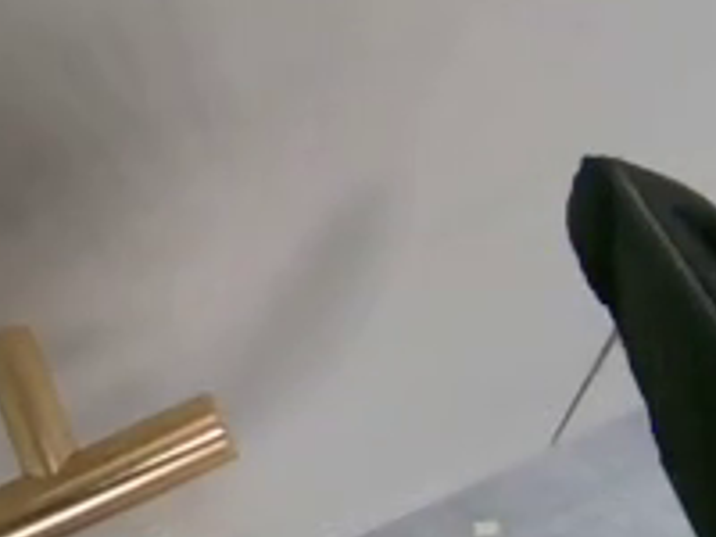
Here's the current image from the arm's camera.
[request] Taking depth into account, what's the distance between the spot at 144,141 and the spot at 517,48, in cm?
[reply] Best guess: 6.5cm.
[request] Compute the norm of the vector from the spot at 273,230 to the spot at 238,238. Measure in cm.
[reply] It's about 0.7cm.
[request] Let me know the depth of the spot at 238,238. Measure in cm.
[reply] It's roughly 20.6cm from the lens.
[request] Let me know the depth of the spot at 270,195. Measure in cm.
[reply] Looks like 19.8cm.
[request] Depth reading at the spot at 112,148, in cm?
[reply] Approximately 16.5cm.
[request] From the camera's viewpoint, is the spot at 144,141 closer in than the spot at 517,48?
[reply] yes
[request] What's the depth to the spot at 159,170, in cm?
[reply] Somewhere near 17.5cm.
